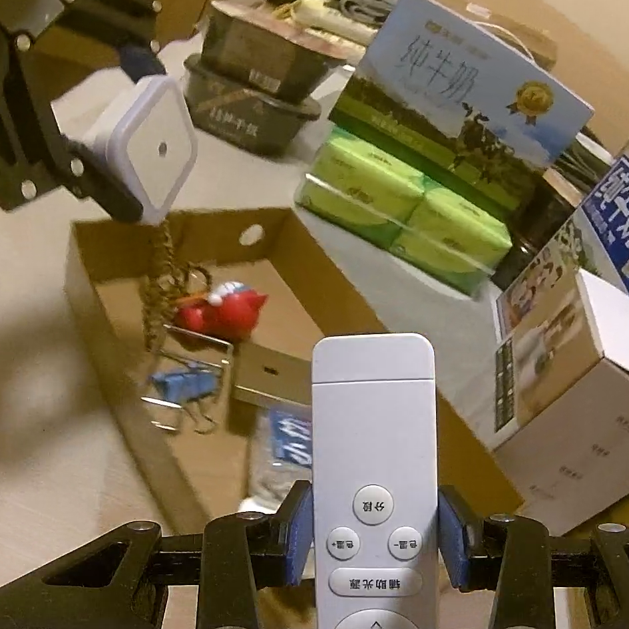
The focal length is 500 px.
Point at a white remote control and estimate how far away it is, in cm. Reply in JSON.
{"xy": [373, 433], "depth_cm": 13.6}
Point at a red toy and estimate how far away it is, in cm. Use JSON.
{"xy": [220, 307], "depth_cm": 35.2}
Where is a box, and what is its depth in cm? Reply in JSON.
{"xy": [137, 409], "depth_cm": 25.3}
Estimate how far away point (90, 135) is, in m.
0.180
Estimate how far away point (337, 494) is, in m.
0.133
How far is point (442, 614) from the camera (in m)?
0.328
